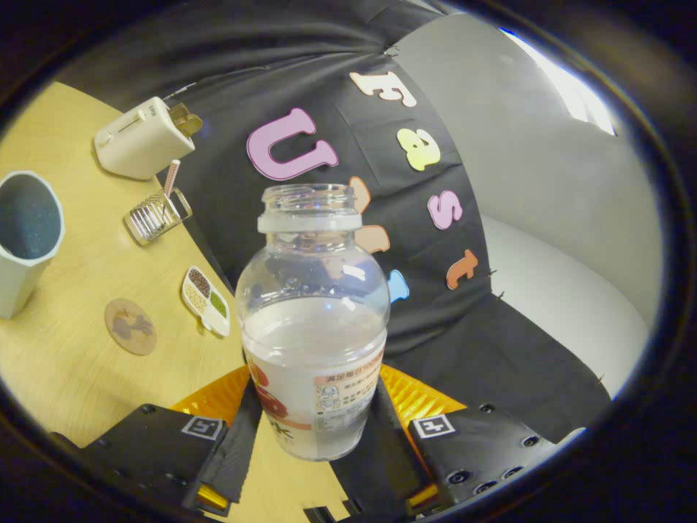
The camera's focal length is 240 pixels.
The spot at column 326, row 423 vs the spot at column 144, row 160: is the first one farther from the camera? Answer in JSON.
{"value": false}

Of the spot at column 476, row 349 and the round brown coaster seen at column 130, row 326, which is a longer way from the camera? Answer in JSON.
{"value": "spot at column 476, row 349"}

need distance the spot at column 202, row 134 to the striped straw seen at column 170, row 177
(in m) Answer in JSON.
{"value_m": 0.574}

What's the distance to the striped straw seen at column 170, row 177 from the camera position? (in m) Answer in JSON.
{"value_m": 0.254}

